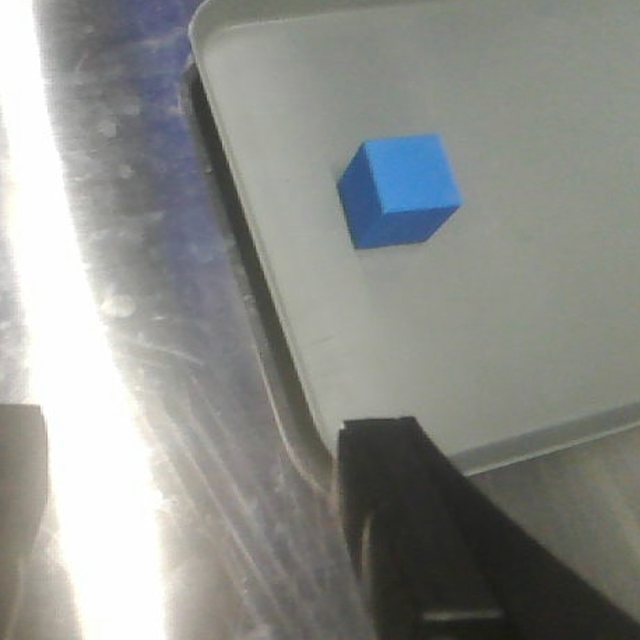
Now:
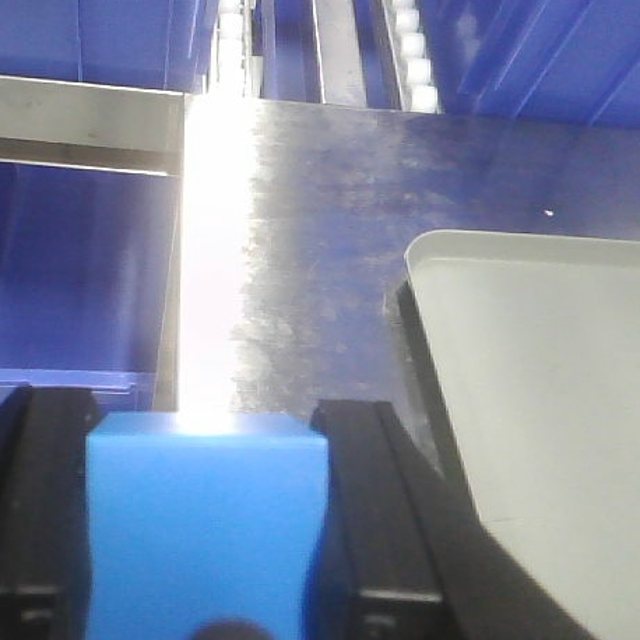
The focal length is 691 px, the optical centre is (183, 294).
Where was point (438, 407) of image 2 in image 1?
[246, 222]
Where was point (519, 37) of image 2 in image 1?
out of view
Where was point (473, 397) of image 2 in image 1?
[283, 203]
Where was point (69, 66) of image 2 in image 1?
out of view
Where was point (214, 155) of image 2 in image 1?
out of view
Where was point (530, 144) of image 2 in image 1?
out of view
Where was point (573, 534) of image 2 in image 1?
[397, 340]
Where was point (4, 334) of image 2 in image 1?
out of view
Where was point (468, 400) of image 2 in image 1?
[278, 207]
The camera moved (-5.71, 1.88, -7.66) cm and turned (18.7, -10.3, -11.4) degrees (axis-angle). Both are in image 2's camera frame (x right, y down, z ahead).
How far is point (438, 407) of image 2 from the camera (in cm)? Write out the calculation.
In image 1: (246, 222)
Lens distortion: small
Without the rotation = (246, 222) rotated by (-18.7, 10.3, 11.4) degrees = (369, 479)
Parallax in y = 479 - 407 = 72 px
Pixels from centre = 479 - 294 = 185 px
Depth = (focal length * move down - pixels from centre * move ahead) / parallax = (691 * 1.88 - 185 * (-7.66)) / 72 = (1299.08 - (-1417.1)) / 72 = 2716.18 / 72 = 37.7 cm
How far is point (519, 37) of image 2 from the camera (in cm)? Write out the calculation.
In image 1: out of view, so can't triangulate
Estimated depth: about 50.3 cm
